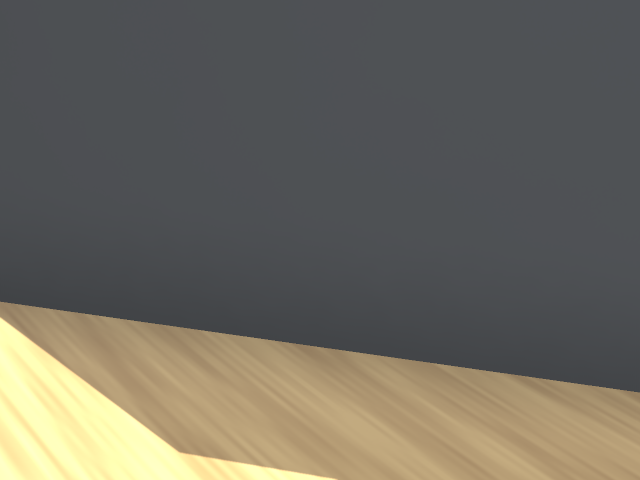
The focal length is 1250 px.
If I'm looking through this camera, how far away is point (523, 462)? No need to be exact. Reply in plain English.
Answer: The distance from the camera to point (523, 462) is 31 centimetres.
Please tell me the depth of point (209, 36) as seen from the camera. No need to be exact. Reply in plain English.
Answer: The picture puts point (209, 36) at a depth of 36 centimetres.
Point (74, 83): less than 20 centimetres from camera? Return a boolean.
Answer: False
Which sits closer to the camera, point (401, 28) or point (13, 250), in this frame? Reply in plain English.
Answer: For point (401, 28) versus point (13, 250), closer to the camera is point (401, 28).
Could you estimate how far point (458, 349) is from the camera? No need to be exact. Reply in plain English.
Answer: Looking through the camera, point (458, 349) is about 36 centimetres away.
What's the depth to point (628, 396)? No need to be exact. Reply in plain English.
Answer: Relative to the camera, point (628, 396) sits at a depth of 35 centimetres.
